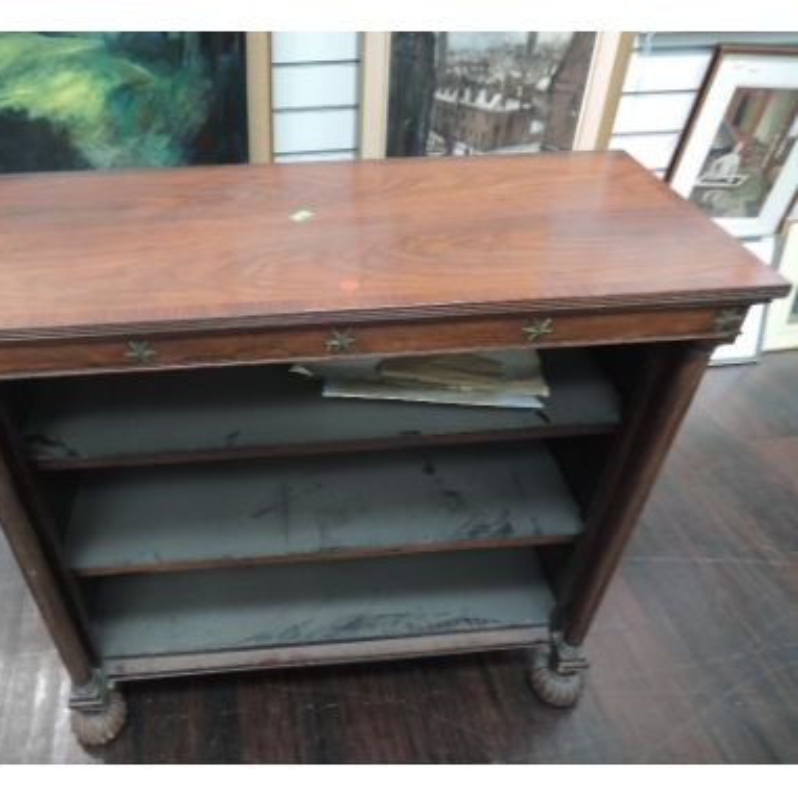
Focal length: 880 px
Q: What is the distance between the camera and the carved bun foot seen at (558, 675) in feet? Round it.
A: about 5 feet
Q: Measure the straight-line distance from the wooden tabletop seen at (312, 247) to the carved bun foot seen at (558, 675). Answer in feet. Round it.
A: about 3 feet
Q: Based on this photo, what's the distance between the point at (512, 26) and the lower shelf seen at (320, 613) in feet? Round it.
A: about 4 feet
Q: Find the distance between the point at (512, 26) and the camera. Answer in feet. Round it.
A: about 5 feet
Q: What is the depth value of the wooden tabletop in feet? Round it.
A: about 4 feet
Q: the depth at the wooden shelf seen at (280, 416) in feet? Round it.
A: about 4 feet
Q: the depth at the lower shelf seen at (320, 613) in feet? Round it.
A: about 5 feet
